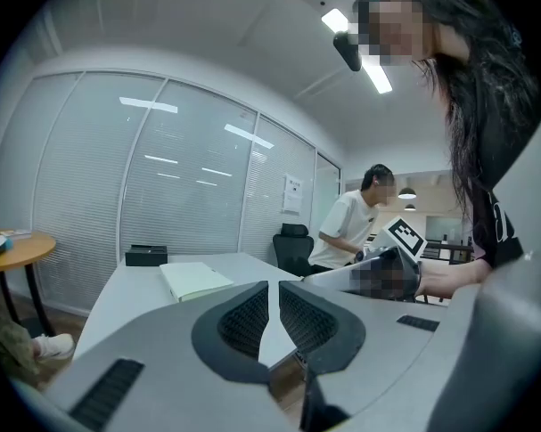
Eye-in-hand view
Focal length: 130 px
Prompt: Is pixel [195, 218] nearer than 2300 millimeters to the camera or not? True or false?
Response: true

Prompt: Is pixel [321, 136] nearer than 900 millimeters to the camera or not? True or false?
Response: false

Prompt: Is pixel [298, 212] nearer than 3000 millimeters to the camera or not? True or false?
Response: true

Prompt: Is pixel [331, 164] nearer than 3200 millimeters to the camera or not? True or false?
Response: true

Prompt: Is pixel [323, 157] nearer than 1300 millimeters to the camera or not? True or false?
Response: false

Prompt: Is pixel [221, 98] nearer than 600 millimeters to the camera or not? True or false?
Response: false

